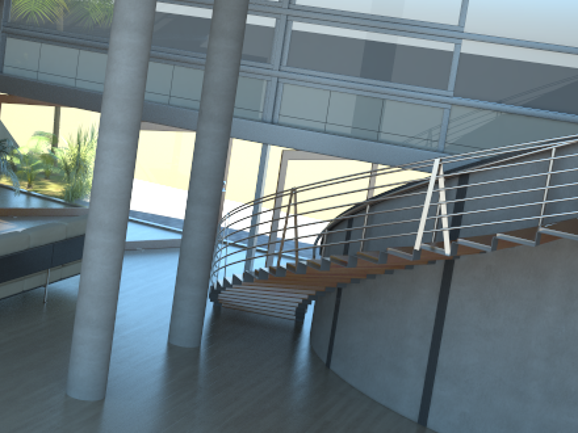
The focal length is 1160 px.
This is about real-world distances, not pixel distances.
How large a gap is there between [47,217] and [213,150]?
7.12 metres

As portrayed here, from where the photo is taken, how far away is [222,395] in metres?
11.6

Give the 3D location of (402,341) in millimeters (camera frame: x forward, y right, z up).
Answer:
(11935, 1136, -1259)

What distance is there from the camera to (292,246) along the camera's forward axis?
16698 mm

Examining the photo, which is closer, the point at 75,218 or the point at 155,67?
the point at 75,218

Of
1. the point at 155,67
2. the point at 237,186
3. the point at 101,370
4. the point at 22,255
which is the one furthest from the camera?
the point at 237,186

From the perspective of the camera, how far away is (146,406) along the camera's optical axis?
433 inches

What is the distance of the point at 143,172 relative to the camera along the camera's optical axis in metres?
17.4

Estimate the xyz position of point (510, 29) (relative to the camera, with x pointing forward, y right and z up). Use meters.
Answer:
(15.61, 2.92, 2.48)

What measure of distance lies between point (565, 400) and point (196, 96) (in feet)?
26.4

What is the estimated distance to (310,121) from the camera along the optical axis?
16.5m

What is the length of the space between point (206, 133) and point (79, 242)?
277 cm

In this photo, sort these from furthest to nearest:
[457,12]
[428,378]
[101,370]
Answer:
[457,12]
[428,378]
[101,370]

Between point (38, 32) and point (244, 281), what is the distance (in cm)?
766

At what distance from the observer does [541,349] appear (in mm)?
10891

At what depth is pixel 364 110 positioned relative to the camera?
1623 centimetres

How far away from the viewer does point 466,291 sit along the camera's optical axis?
11322mm

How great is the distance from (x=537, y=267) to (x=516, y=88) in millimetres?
5354

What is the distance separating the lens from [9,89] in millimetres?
18082

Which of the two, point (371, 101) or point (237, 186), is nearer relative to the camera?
point (371, 101)

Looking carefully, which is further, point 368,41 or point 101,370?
point 368,41

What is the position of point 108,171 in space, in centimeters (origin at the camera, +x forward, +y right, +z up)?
(1051, -164, 41)

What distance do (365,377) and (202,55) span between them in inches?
251
